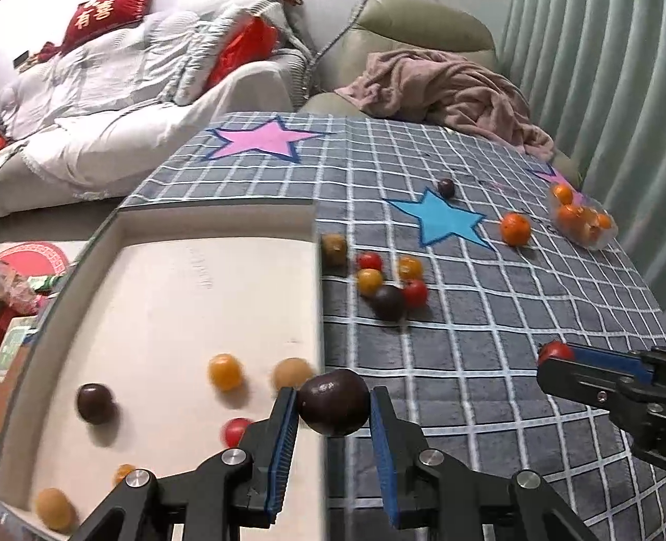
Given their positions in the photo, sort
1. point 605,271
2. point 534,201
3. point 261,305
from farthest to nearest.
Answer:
point 534,201
point 605,271
point 261,305

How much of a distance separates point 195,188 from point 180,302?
0.650 feet

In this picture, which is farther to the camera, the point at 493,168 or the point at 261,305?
the point at 493,168

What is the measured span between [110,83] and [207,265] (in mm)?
1835

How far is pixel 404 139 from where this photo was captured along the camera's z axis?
55.2 cm

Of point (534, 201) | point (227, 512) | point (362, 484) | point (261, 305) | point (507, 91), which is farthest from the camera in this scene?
point (507, 91)

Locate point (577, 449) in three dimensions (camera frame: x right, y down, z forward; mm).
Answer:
(181, 122, 156)

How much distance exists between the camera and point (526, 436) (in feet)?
0.55

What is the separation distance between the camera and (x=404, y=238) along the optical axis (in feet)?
1.03

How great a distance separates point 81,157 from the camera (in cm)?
96.1

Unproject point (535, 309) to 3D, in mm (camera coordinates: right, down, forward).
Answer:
(192, 31, 259)

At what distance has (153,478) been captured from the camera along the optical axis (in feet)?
0.20

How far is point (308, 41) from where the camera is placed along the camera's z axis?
133.2 centimetres

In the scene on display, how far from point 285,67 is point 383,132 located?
64.5cm

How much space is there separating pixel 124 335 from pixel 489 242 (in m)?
0.36

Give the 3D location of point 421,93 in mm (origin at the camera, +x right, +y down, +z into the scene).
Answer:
(276, -573, 889)

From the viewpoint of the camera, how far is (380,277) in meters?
0.25

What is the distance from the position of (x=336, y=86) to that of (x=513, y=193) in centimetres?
118.4

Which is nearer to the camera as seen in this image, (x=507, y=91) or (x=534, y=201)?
(x=534, y=201)

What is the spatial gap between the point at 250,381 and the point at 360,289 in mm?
109

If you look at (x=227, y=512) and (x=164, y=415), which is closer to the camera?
(x=227, y=512)

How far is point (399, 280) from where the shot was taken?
0.887 feet

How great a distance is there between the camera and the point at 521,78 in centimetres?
118.3
